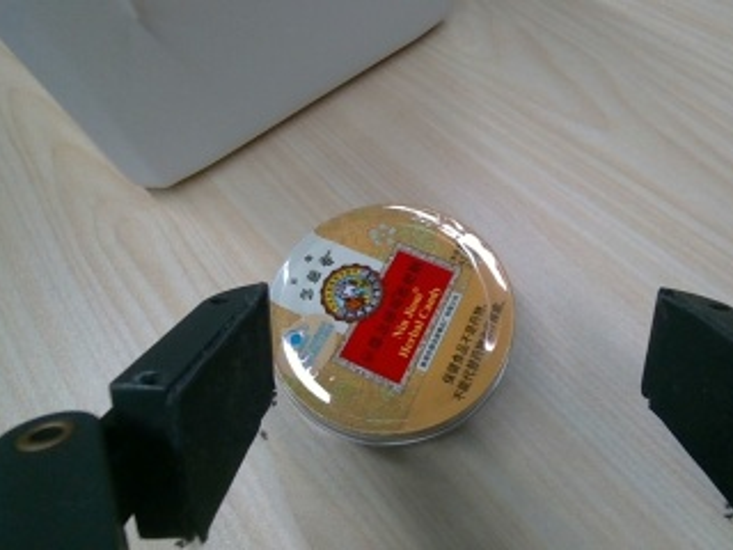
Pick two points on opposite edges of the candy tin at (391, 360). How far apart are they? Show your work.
Physical size ≈ 6.9 cm
Endpoints: (391, 207), (391, 443)
Apparent size = 443 - 207 = 236 px
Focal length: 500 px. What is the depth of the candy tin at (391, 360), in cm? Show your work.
Depth = focal length · physical size / apparent size = 500 · 6.9 / 236 = 14.6 cm
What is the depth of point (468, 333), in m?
0.14
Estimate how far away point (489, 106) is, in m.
0.21
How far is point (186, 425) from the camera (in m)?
0.07
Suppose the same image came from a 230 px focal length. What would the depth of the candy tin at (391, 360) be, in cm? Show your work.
Depth = focal length · physical size / apparent size = 230 · 6.9 / 236 = 6.7 cm
